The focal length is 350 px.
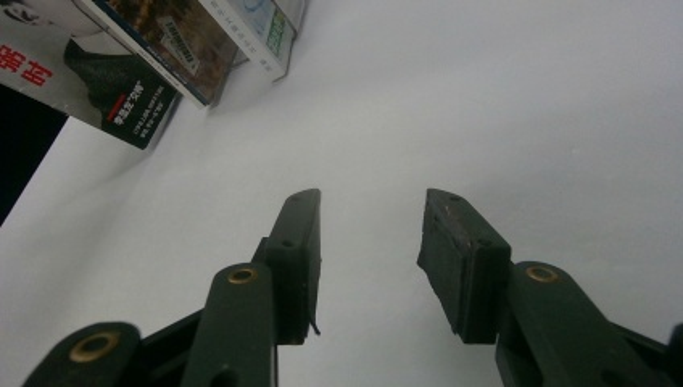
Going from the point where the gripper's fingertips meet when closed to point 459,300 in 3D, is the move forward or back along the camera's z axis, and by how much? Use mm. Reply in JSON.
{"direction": "back", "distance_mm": 37}

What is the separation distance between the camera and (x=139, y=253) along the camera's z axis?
0.856ft

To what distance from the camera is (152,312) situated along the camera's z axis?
0.220m

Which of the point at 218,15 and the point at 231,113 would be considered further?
the point at 231,113

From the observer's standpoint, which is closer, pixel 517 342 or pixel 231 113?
pixel 517 342

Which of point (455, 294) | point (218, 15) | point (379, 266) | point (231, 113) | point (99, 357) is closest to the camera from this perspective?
point (99, 357)

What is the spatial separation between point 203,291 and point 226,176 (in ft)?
0.269

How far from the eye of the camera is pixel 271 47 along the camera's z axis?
26.3cm

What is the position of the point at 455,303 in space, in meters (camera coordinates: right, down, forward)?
(0.025, 0.024, 0.078)

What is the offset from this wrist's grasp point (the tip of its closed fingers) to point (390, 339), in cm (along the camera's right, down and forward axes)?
(1.0, 4.8, 2.0)

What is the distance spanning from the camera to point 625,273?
0.105 meters

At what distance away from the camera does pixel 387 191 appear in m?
0.167

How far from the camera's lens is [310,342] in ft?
0.488

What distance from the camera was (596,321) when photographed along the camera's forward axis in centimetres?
5.5

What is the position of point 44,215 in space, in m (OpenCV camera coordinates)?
(-0.359, 0.025, 0.420)

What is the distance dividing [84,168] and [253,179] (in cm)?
32.6

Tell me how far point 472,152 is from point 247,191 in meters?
0.140

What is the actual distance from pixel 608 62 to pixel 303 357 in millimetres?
174

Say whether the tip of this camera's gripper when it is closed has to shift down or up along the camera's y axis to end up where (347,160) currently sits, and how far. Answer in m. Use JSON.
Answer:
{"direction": "up", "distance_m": 0.025}

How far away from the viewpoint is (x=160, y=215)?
27.2cm

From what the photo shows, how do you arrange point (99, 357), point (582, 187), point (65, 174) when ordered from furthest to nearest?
1. point (65, 174)
2. point (582, 187)
3. point (99, 357)

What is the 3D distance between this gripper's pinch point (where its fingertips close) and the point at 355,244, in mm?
52

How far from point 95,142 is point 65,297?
243mm

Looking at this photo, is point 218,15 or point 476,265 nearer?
point 476,265

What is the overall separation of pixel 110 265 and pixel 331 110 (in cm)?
21.5

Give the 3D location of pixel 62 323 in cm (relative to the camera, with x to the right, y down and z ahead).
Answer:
(-21.8, 10.1, 27.1)

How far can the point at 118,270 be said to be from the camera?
0.872ft
